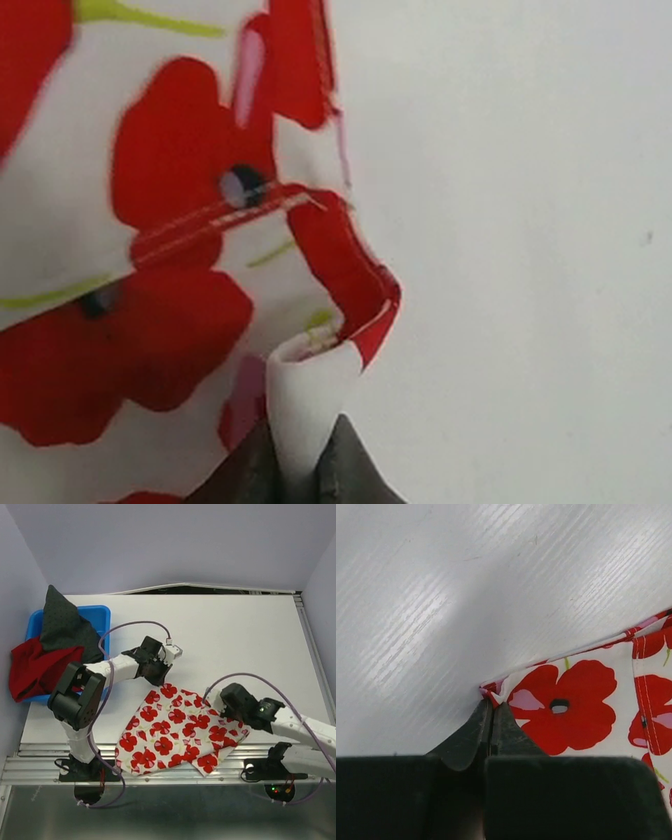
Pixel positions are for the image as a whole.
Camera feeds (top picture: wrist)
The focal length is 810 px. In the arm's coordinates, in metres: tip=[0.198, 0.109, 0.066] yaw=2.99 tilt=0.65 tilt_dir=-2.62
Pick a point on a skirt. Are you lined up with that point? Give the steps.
Skirt: pixel (42, 242)
Spot straight below the gripper: (235, 365)
Error right in the image ≈ -0.034 m
Error up in the image ≈ 0.034 m
Image right, in the arm's axes = (cos(yaw), sin(yaw)) = (cos(2.99), sin(2.99)) = (-0.989, 0.151)
Image up, in the arm's axes = (-sin(yaw), cos(yaw)) = (-0.151, -0.989)
Move = error right × image right + error up × image up = -0.034 × (-0.989, 0.151) + 0.034 × (-0.151, -0.989) = (0.028, -0.039) m
New position = tip + move = (0.198, 0.109) + (0.028, -0.039) = (0.226, 0.070) m
Length of the move = √(0.028² + (-0.039)²) = 0.048 m
Lined up (within 0.02 m)? 0.048 ≥ 0.02, so no
